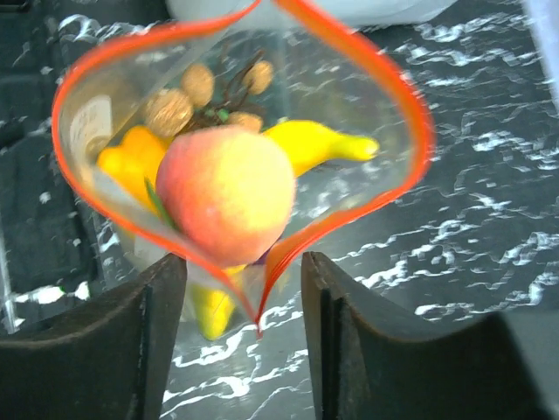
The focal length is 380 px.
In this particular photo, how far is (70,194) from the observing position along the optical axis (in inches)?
13.80

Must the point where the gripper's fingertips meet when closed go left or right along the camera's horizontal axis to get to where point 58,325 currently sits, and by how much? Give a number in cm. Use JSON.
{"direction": "left", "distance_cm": 3.2}

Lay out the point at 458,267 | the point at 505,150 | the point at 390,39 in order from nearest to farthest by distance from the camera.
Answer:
1. the point at 458,267
2. the point at 390,39
3. the point at 505,150

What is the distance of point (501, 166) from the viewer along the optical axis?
0.551 m

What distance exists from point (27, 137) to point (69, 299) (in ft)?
0.515

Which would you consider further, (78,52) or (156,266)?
(78,52)

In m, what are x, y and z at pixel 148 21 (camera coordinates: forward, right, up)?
(0.407, -0.143, 0.206)

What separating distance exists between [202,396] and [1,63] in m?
0.371

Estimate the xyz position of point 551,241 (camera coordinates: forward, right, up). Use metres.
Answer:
(0.558, 0.392, -0.045)

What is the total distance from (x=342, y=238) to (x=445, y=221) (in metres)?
0.155

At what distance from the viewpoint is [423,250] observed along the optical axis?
0.475 metres

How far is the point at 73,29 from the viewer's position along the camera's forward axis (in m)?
0.377

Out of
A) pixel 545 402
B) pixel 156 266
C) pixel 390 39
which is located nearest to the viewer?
pixel 545 402

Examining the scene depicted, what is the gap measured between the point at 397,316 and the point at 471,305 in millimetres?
466

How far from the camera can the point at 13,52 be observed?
354 millimetres

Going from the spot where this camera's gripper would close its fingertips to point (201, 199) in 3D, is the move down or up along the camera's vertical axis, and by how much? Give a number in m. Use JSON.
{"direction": "up", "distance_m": 0.023}

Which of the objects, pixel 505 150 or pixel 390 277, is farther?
pixel 505 150

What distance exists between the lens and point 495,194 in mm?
537

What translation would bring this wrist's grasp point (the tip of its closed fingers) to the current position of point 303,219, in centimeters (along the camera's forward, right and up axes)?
(27.8, 4.1, 0.8)

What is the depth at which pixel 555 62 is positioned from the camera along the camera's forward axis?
632 mm

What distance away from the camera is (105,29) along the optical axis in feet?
1.276

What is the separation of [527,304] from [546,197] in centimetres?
16.6

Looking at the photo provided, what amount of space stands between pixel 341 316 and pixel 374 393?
0.087 feet

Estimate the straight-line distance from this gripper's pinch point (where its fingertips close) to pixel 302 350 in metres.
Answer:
0.283

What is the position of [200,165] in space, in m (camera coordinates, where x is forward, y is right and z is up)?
(0.165, -0.035, 0.019)

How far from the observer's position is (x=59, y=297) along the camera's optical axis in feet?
1.083

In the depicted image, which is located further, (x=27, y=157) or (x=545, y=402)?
(x=27, y=157)
